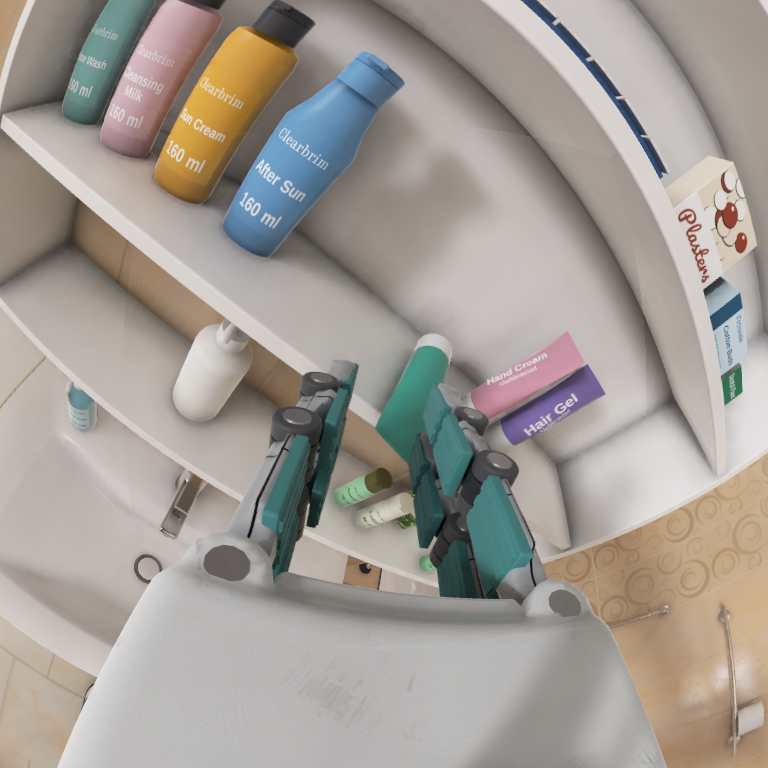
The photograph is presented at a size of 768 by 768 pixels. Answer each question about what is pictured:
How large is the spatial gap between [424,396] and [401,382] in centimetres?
1.9

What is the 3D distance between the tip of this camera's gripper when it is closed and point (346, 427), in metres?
0.303

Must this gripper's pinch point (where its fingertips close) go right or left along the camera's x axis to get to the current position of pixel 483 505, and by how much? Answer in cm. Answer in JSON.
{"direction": "right", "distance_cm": 2.9}

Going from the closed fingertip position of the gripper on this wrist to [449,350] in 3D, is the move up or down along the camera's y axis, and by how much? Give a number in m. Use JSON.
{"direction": "up", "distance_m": 0.051}

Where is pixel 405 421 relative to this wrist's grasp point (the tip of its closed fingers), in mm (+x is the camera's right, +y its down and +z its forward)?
(14, 1, 65)

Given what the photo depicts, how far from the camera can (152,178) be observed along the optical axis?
0.566 feet

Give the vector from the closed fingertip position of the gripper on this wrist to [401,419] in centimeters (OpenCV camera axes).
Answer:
(1.1, -0.1, 6.4)

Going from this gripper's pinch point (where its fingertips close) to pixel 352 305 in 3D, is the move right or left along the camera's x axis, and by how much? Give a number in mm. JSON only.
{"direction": "left", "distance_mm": 26}

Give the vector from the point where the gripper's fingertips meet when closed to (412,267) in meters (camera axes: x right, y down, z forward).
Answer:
(0.025, -0.127, 0.136)

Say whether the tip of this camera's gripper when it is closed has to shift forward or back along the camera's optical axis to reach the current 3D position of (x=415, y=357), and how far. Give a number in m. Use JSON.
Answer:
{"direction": "forward", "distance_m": 0.108}

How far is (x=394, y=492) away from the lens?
502 mm

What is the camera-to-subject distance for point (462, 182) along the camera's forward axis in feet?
0.746

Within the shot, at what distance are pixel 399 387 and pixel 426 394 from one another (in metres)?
0.022

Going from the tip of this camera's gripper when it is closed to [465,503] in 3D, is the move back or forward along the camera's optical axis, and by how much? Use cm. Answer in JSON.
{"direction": "back", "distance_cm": 4.7}

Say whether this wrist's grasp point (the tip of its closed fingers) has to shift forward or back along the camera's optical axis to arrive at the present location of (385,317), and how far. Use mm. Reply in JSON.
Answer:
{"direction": "forward", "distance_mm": 150}

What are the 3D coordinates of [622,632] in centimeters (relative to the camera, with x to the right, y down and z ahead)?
(93.9, 97.8, 81.3)

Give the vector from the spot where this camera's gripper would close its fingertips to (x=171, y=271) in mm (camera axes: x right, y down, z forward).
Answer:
(-129, -91, 19)

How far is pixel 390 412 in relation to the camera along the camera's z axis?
207mm

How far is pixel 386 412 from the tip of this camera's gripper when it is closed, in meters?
0.059

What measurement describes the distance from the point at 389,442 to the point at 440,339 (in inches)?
4.49
